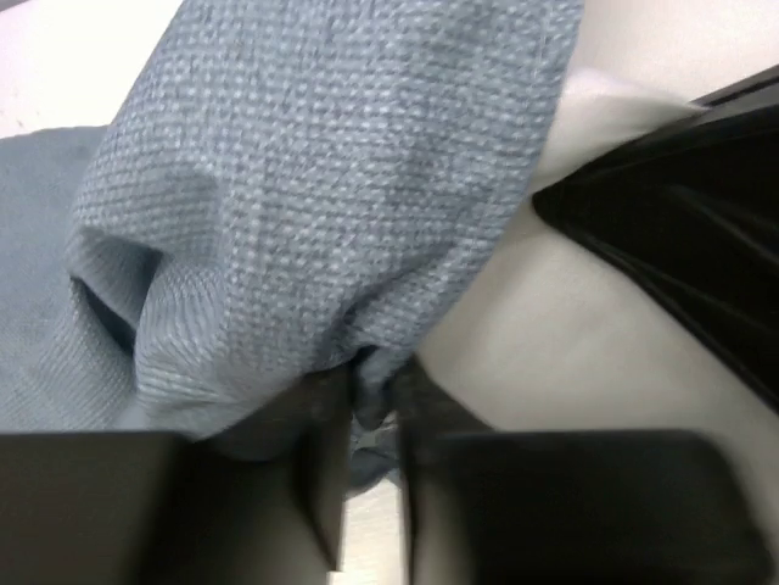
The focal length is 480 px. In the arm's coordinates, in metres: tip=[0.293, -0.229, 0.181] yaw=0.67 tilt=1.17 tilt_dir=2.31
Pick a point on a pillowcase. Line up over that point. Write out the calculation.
Pillowcase: at (330, 183)
Where the gripper would land: (374, 351)
Gap right in the image: about 0.006 m (as if seen from straight overhead; perspective puts the point's pixel left of the landing spot)
Gap up in the image: about 0.023 m
Image right, in the arm's axes = (cos(yaw), sin(yaw)) = (cos(0.67), sin(0.67)) = (0.784, 0.621)
Image up, in the arm's axes = (-sin(yaw), cos(yaw)) = (-0.621, 0.784)
Move = gap right * image right + gap up * image up = 0.006 * (0.784, 0.621) + 0.023 * (-0.621, 0.784) = (-0.010, 0.022) m
Target = tip + move = (0.293, -0.229) + (-0.010, 0.022) = (0.283, -0.207) m
Length of the move = sqrt((-0.010)^2 + 0.022^2) = 0.024 m
Lined up to begin with (within 0.02 m)? 0.024 >= 0.02, so no
